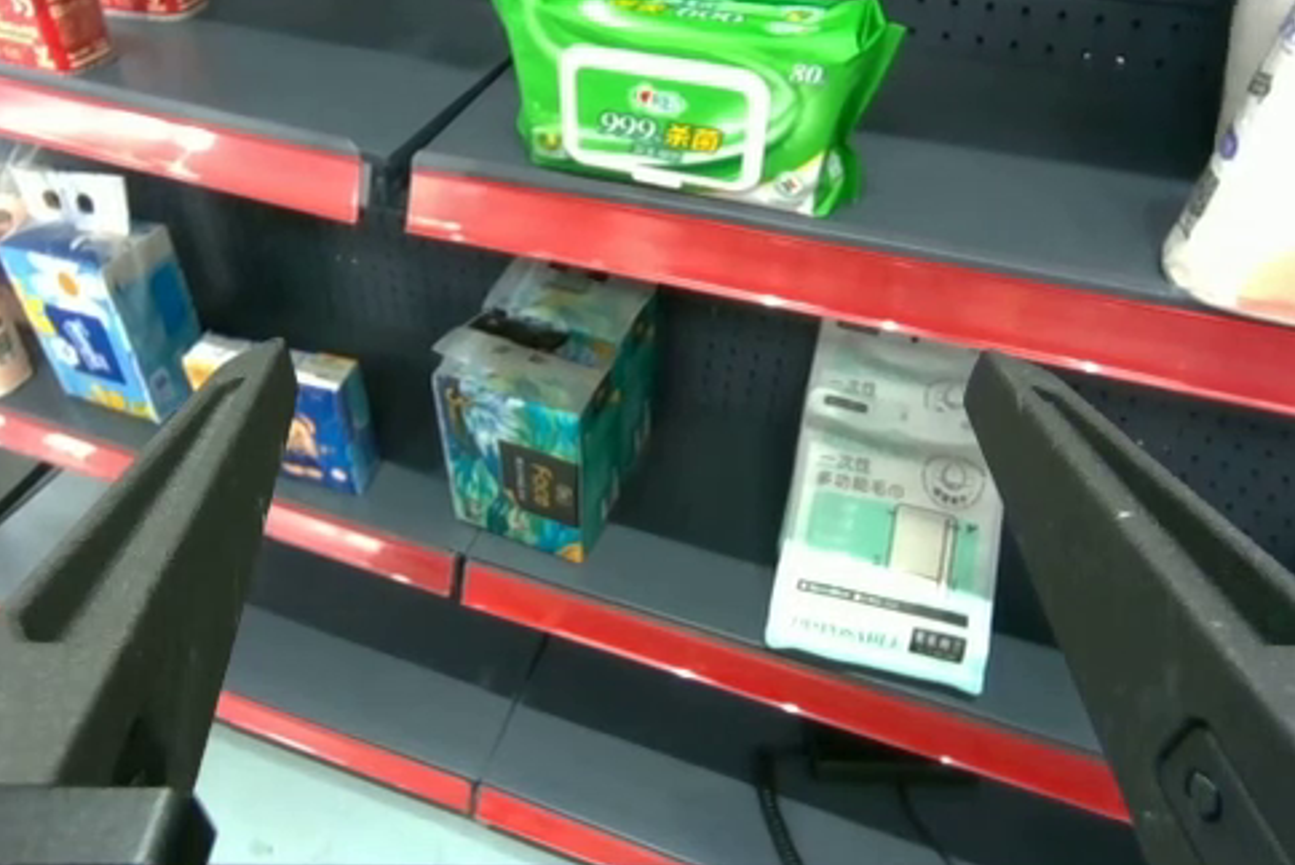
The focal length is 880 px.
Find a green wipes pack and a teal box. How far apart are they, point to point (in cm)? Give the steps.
Green wipes pack: at (699, 84), depth ≈ 44.9 cm
Teal box: at (100, 285), depth ≈ 78.4 cm
Difference in the image plane ≈ 48.9 cm
Depth difference = 78.4 − 44.9 = 33.5 cm
Total distance = √(difference in the image plane² + depth difference²) = √(48.9² + 33.5²) = 59.3 cm
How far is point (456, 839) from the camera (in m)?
1.042
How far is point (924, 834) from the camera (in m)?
0.966
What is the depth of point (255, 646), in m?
1.093
